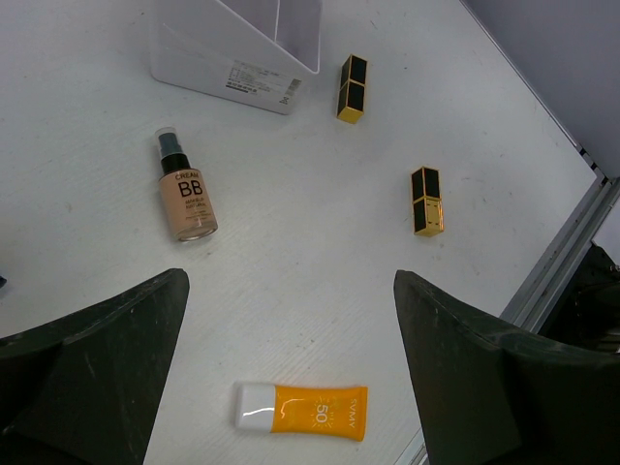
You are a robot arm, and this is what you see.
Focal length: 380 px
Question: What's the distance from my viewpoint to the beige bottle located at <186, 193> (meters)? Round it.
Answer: around 0.30 m

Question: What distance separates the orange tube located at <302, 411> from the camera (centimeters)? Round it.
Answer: around 31 cm

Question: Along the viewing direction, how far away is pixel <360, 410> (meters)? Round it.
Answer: around 0.33 m

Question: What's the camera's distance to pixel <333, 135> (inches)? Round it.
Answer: around 16 in

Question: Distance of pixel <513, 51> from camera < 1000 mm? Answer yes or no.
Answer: yes

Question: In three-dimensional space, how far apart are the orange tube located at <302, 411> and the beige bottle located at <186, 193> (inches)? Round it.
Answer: around 8 in

